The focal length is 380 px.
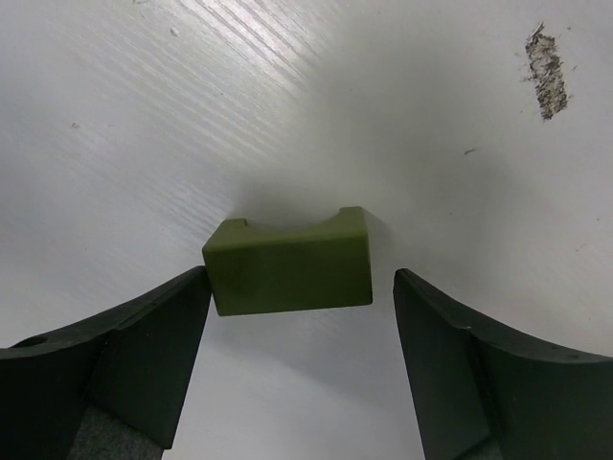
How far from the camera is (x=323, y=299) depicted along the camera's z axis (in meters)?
0.138

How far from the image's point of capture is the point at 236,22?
0.133m

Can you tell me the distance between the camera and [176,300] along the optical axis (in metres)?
0.114

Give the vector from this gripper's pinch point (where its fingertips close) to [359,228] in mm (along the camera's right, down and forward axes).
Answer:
(21, -19, -18)

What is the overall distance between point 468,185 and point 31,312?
21.3 cm

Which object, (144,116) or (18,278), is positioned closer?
(144,116)

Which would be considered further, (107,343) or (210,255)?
(210,255)

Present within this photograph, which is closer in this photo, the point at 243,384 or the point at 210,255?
the point at 210,255

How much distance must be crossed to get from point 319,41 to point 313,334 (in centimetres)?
12.7

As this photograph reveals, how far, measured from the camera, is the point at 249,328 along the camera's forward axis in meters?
0.180

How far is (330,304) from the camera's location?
5.47 inches

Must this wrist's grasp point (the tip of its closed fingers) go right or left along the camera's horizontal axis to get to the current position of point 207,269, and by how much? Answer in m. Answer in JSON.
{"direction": "left", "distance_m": 0.033}

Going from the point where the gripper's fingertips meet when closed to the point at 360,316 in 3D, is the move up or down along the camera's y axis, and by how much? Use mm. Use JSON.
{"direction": "down", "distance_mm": 23}

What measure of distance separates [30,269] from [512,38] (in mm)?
225

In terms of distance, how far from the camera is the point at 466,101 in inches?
5.45

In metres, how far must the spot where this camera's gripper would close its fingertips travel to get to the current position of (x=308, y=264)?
0.018

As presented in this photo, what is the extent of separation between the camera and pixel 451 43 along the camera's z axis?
0.132m

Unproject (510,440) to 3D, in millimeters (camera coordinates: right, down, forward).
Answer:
(34, 37, 65)

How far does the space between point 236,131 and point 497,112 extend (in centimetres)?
9.9

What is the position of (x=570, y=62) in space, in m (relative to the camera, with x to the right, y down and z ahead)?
(0.091, -0.058, 0.132)

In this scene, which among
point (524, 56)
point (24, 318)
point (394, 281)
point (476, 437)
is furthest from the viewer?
point (24, 318)

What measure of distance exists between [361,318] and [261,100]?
0.105 meters

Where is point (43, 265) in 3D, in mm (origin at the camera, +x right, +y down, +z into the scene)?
(-127, 18, 173)

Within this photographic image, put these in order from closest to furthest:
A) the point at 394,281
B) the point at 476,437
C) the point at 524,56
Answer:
the point at 476,437 → the point at 524,56 → the point at 394,281

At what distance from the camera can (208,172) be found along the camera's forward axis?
15.3cm

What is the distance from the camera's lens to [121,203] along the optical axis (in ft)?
0.525
